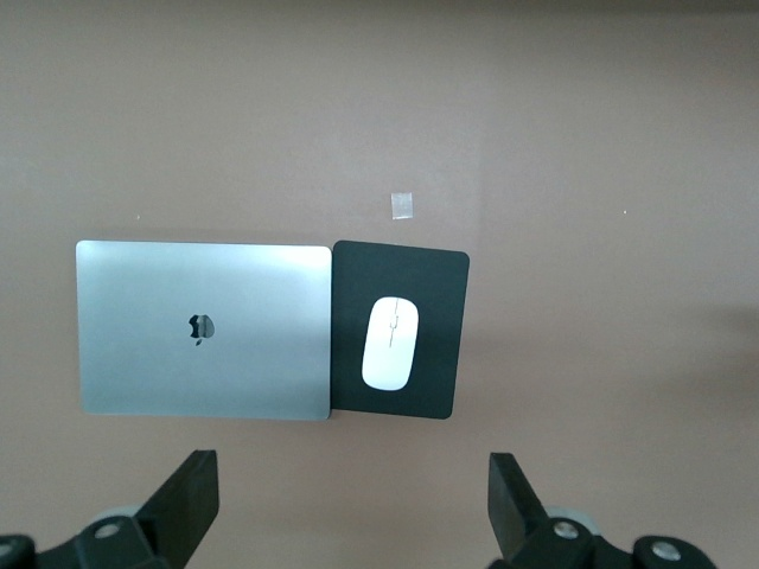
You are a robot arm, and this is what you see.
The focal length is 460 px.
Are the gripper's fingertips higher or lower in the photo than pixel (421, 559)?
higher

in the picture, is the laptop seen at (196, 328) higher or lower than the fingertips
higher

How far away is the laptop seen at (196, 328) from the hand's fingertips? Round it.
17in

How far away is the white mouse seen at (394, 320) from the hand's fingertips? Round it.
15in

